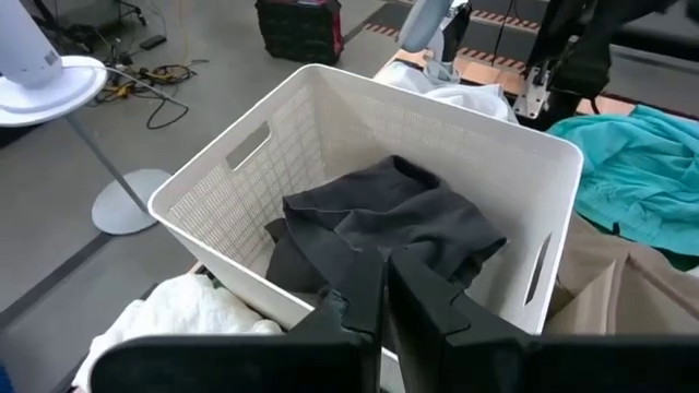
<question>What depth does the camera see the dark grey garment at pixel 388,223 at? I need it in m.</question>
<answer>0.396 m.</answer>
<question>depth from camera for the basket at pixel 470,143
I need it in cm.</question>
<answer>The camera is 44.4 cm from the basket at pixel 470,143.</answer>
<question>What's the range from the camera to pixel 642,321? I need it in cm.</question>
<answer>Estimated at 31.8 cm.</answer>
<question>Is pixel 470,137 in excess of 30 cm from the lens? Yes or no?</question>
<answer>yes</answer>
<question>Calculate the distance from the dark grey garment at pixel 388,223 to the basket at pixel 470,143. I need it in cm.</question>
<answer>About 15.3 cm, straight-line.</answer>
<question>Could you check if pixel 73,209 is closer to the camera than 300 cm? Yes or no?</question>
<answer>yes</answer>
